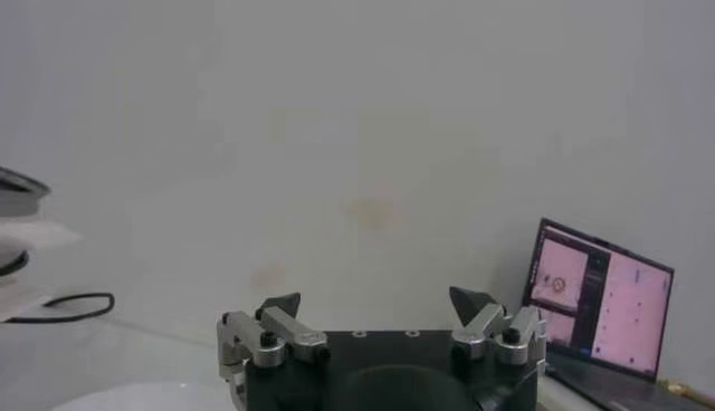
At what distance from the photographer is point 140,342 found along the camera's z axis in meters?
0.576

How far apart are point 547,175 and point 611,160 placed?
18.0 centimetres

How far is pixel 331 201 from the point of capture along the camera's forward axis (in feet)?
2.327

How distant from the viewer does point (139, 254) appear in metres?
0.634

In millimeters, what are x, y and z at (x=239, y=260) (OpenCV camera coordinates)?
(-221, 88, 671)

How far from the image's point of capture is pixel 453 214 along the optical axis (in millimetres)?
768

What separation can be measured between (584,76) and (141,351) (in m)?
1.030

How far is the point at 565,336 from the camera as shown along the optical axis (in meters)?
0.707

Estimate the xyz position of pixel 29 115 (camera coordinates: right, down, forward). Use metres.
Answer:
(-0.545, -0.159, 0.600)

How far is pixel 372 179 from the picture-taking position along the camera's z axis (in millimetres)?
727

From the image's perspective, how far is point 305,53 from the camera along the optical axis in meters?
0.694

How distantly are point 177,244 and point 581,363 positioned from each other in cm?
78.6

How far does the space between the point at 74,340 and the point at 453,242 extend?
663 millimetres

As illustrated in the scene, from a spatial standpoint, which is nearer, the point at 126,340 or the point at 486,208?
the point at 126,340

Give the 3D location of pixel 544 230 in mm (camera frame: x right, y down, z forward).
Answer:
(356, 35, 709)

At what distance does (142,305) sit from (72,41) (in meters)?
0.461

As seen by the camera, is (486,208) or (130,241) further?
(486,208)

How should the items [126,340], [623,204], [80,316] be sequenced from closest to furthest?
[80,316] < [126,340] < [623,204]

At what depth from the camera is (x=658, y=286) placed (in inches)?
30.41

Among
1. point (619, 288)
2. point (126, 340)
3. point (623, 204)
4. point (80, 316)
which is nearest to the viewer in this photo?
point (80, 316)

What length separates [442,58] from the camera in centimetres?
75.5

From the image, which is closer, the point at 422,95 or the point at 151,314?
the point at 151,314

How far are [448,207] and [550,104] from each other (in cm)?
33.7
